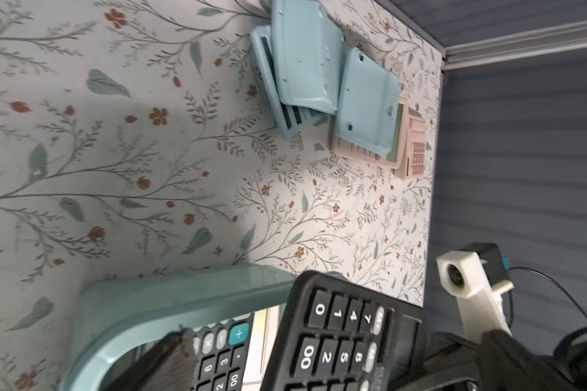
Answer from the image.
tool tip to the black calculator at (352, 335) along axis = 5.6 centimetres.
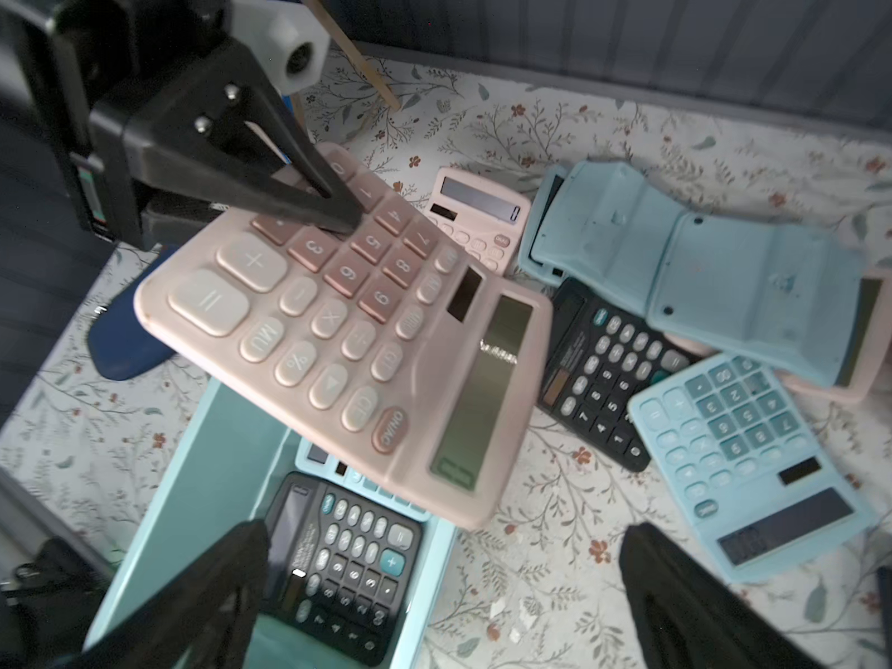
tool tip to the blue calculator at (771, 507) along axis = 14.8 centimetres.
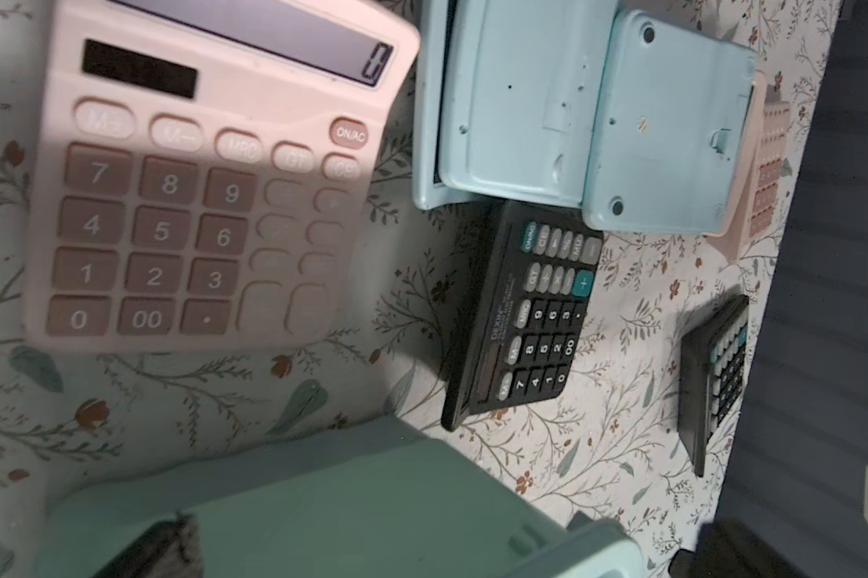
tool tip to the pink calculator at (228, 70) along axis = 13.0 centimetres.
